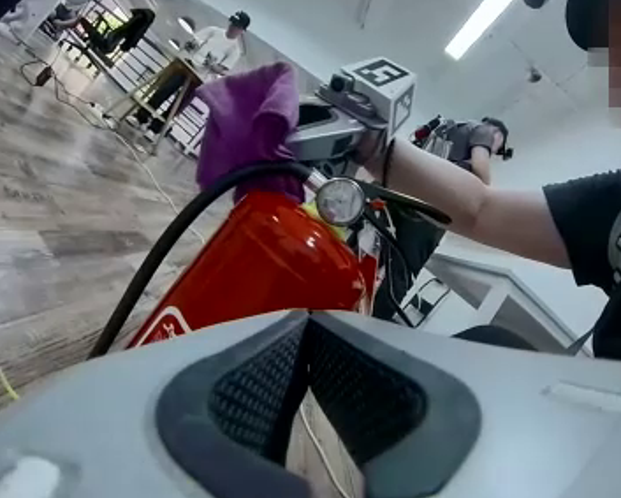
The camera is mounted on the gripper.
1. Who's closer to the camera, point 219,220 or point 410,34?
point 219,220
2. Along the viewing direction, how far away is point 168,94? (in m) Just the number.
1.90
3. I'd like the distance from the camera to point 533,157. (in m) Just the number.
2.37
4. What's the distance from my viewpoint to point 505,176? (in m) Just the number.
2.74
